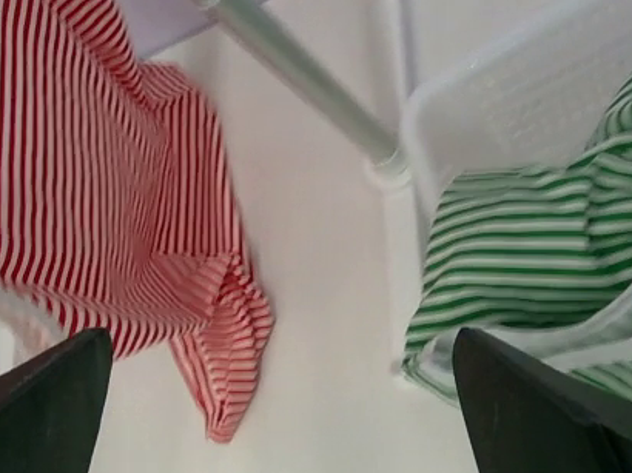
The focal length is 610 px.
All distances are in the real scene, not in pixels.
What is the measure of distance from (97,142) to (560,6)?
352mm

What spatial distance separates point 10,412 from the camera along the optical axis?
0.299 ft

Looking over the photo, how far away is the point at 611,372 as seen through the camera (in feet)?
0.944

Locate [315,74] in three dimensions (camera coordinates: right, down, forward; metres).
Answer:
(-0.001, -0.101, 0.384)

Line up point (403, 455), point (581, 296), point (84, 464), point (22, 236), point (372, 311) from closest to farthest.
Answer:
point (84, 464) < point (581, 296) < point (22, 236) < point (403, 455) < point (372, 311)

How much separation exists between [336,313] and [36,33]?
0.322 meters

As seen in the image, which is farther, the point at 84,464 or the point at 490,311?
the point at 490,311

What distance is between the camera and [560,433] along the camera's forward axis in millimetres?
93

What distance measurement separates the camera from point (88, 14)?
494 millimetres

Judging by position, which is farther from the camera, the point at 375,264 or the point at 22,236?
the point at 375,264

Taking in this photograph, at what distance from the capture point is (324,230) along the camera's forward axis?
1.796 ft

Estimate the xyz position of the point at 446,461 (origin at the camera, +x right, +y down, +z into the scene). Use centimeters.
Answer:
(9.4, 16.3, 43.4)

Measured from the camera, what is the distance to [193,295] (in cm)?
54.2

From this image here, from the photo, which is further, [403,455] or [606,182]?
[403,455]

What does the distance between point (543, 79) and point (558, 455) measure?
370mm

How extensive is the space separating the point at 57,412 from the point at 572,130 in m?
0.425

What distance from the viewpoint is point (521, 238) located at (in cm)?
31.9

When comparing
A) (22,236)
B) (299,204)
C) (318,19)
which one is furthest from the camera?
(318,19)

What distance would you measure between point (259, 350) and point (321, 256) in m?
0.100

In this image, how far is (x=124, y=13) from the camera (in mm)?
686

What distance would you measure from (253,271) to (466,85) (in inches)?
10.32

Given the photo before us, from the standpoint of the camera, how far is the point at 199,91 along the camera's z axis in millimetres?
657

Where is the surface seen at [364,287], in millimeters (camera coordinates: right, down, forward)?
(40, 43, 509)
